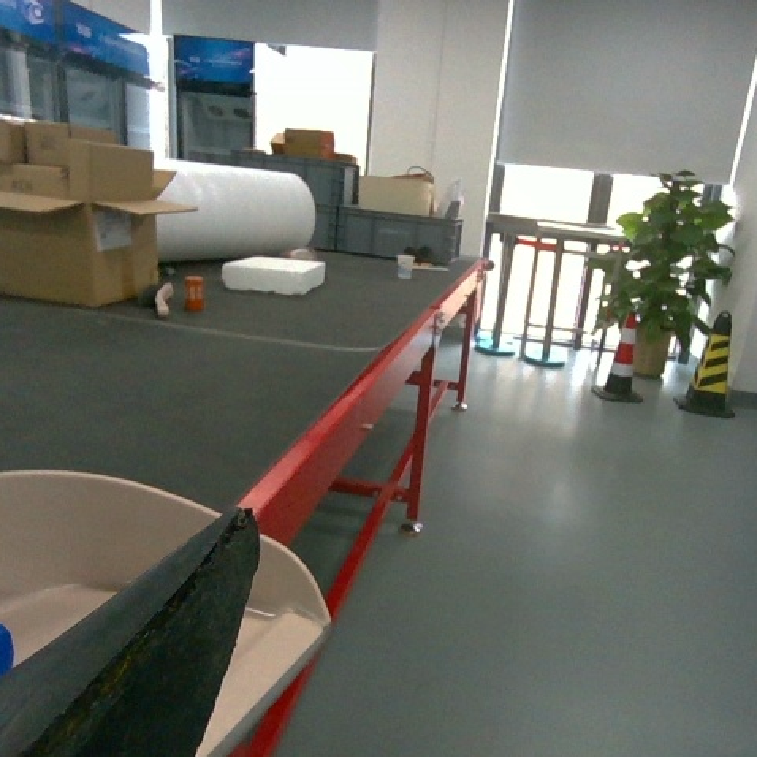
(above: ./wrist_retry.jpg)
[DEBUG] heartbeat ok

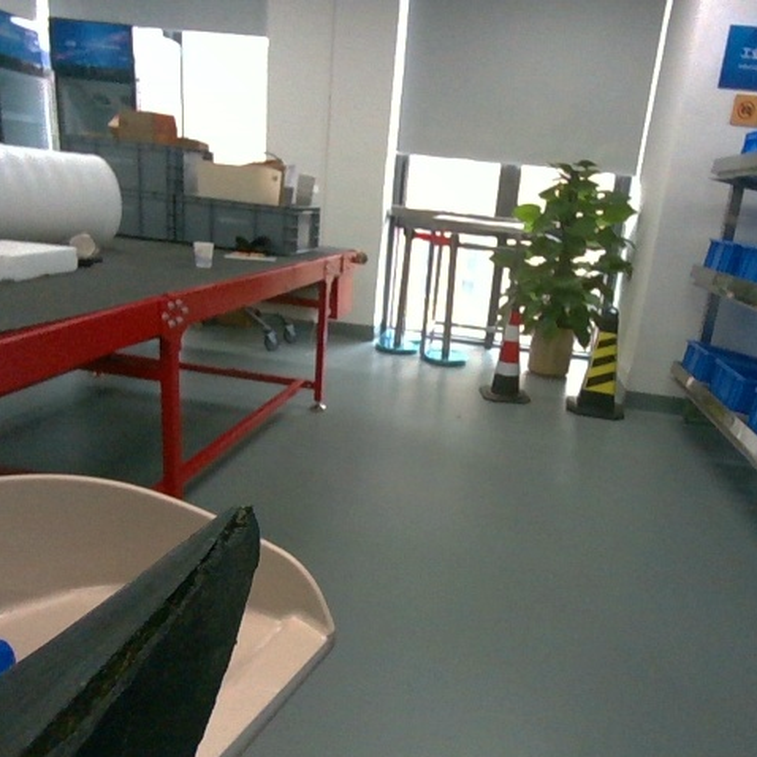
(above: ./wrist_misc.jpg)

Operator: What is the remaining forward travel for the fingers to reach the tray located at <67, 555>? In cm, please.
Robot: About 13.0 cm.
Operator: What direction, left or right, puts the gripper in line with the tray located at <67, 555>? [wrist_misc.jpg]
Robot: That's left.
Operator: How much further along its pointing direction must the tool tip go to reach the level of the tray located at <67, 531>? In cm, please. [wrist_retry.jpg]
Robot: About 13.9 cm along the axis.
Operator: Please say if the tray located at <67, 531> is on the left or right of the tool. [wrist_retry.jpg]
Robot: Easy: left.
